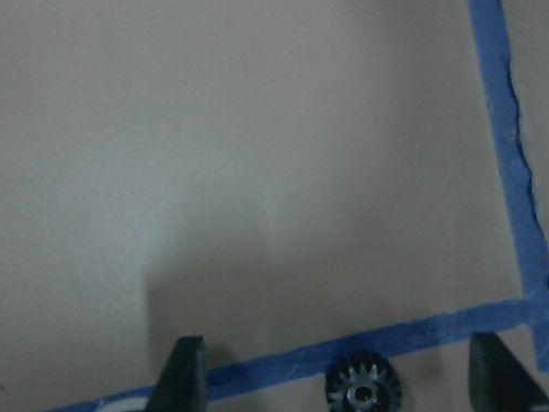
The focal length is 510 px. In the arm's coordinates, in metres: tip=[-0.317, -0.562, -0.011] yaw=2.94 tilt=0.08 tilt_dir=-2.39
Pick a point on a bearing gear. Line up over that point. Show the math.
Bearing gear: pixel (362, 386)
Where the gripper would land: (334, 351)
Gap right in the picture ≈ 0.007 m
Gap up in the picture ≈ -0.006 m
Picture right, in the arm's axes = (cos(yaw), sin(yaw)) = (cos(2.94), sin(2.94)) = (-0.980, 0.200)
Picture up, in the arm's axes = (-sin(yaw), cos(yaw)) = (-0.200, -0.980)
Move = gap right × picture right + gap up × picture up = 0.007 × (-0.980, 0.200) + (-0.006) × (-0.200, -0.980) = (-0.006, 0.007) m
Goal = tip + move = (-0.317, -0.562) + (-0.006, 0.007) = (-0.323, -0.555) m
Length of the move = √((-0.006)² + 0.007²) = 0.009 m
Lined up already (within 0.02 m)? 0.009 < 0.02, so yes
